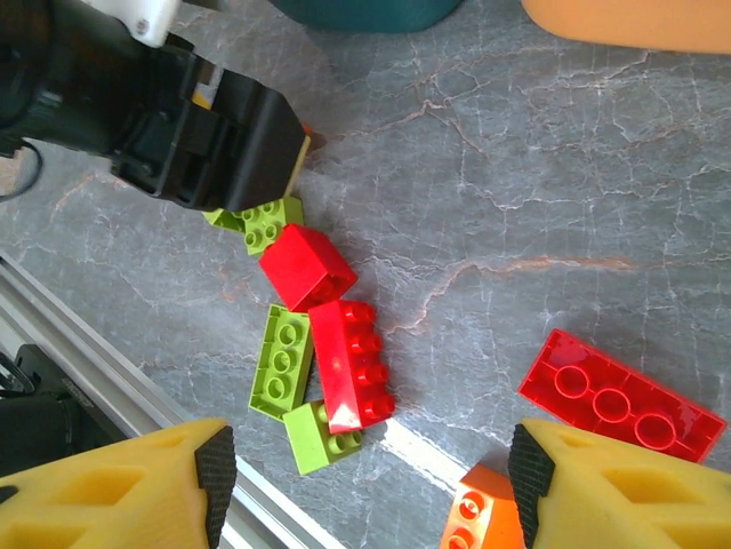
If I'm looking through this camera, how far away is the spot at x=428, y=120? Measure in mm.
247 millimetres
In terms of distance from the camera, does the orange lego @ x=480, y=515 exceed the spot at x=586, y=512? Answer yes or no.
Yes
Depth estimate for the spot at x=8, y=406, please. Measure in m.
0.326 metres
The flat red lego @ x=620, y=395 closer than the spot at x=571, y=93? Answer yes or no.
Yes
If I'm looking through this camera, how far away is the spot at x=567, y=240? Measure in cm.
20.5 centimetres
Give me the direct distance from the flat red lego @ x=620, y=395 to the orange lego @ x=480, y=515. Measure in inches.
2.9 inches
